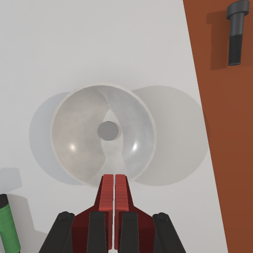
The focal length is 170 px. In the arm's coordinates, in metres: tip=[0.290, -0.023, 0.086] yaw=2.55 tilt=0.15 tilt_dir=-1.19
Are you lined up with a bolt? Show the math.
Bolt: at (236, 29)
Going straight down, the gripper lands at: (124, 150)
Error right in the picture ≈ 0.109 m
Error up in the picture ≈ 0.134 m
Picture right, in the arm's axes = (cos(yaw), sin(yaw)) = (cos(2.55), sin(2.55)) = (-0.830, 0.558)
Picture up, in the arm's axes = (-sin(yaw), cos(yaw)) = (-0.558, -0.830)
Move = error right * picture right + error up * picture up = 0.109 * (-0.830, 0.558) + 0.134 * (-0.558, -0.830) = (-0.165, -0.050) m
Goal = tip + move = (0.290, -0.023) + (-0.165, -0.050) = (0.125, -0.073) m
Distance to move = sqrt((-0.165)^2 + (-0.050)^2) = 0.172 m
Lined up (within 0.02 m)? 0.172 >= 0.02, so no
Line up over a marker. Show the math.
Marker: at (6, 223)
Going straight down, the gripper lands at: (124, 150)
Error right in the picture ≈ -0.161 m
Error up in the picture ≈ -0.110 m
Picture right, in the arm's axes = (cos(yaw), sin(yaw)) = (cos(2.55), sin(2.55)) = (-0.830, 0.558)
Picture up, in the arm's axes = (-sin(yaw), cos(yaw)) = (-0.558, -0.830)
Move = error right * picture right + error up * picture up = -0.161 * (-0.830, 0.558) + (-0.110) * (-0.558, -0.830) = (0.195, 0.001) m
Goal = tip + move = (0.290, -0.023) + (0.195, 0.001) = (0.485, -0.022) m
Distance to move = sqrt(0.195^2 + 0.001^2) = 0.195 m
Already lined up (within 0.02 m)? 0.195 >= 0.02, so no
